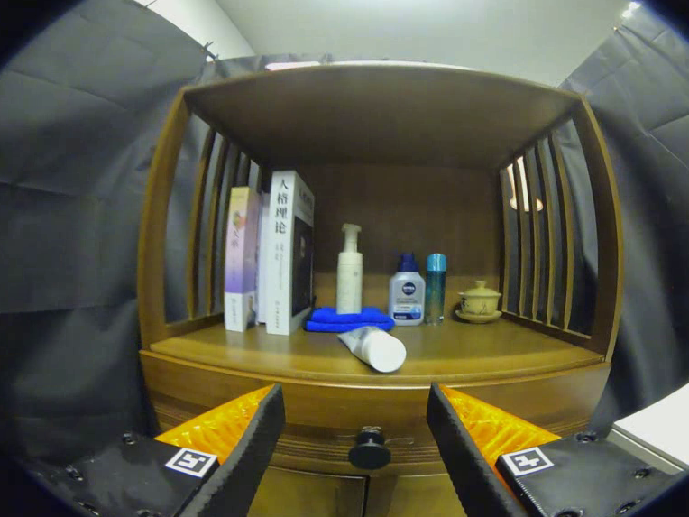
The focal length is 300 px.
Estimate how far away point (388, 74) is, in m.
0.284
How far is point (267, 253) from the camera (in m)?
0.391
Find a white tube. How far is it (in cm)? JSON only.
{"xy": [376, 347], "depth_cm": 25.8}
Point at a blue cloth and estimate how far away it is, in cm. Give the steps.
Location: (328, 322)
Edge pixels: (306, 320), (390, 319)
Span in the image = √((390 − 306)² + (320 − 319)²) = 84 px
Physical span ≈ 12.6 cm
Depth = focal length × physical span ÷ span in the image = 300 × 12.6 ÷ 84 = 45.0 cm
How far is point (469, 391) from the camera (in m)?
0.240
